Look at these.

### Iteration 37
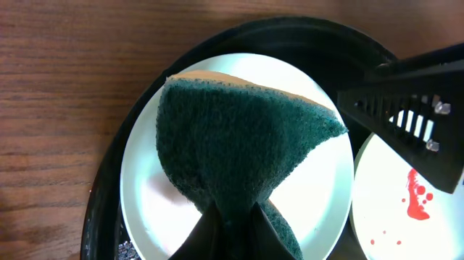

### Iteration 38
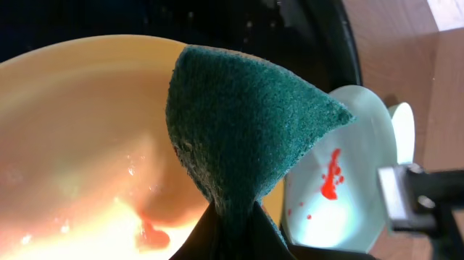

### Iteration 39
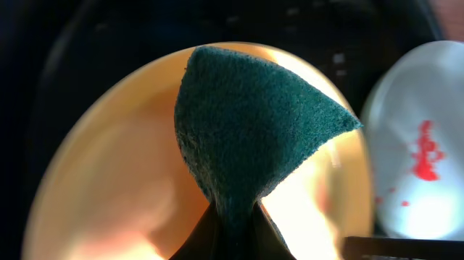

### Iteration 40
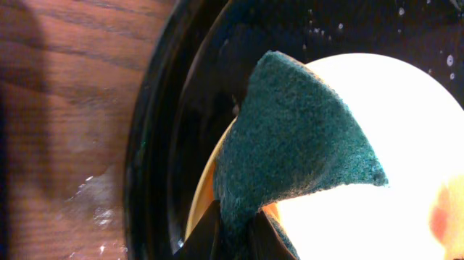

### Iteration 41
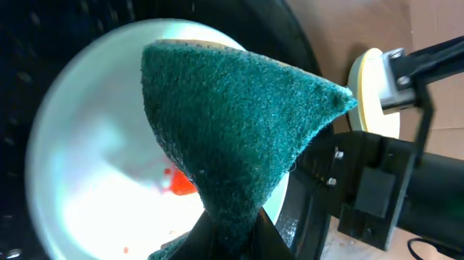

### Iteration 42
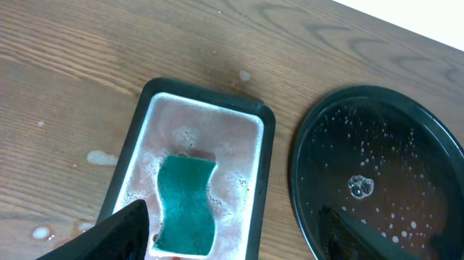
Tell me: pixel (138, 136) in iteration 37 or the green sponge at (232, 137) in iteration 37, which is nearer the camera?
The green sponge at (232, 137) in iteration 37
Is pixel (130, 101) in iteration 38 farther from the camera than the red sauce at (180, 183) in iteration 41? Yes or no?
No
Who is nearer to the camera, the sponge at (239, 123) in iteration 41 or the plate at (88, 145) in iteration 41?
The sponge
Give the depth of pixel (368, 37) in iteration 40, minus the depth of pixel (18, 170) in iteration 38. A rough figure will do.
5 centimetres
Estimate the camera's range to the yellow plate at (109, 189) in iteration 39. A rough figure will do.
Around 11 centimetres
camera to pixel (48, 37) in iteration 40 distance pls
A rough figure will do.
Around 10 centimetres
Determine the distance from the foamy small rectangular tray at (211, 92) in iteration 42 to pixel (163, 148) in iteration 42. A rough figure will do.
Around 10 centimetres
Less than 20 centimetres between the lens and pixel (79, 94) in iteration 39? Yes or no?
Yes
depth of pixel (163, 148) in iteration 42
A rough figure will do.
Around 32 centimetres
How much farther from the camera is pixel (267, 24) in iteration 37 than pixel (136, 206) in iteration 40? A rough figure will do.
8 centimetres
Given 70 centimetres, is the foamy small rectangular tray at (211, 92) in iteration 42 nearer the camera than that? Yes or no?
Yes
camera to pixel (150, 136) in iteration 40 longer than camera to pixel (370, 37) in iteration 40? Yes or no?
No
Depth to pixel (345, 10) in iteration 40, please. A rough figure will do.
Around 14 centimetres
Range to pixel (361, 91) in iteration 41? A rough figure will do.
Around 34 centimetres
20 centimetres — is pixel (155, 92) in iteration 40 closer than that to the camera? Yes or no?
Yes
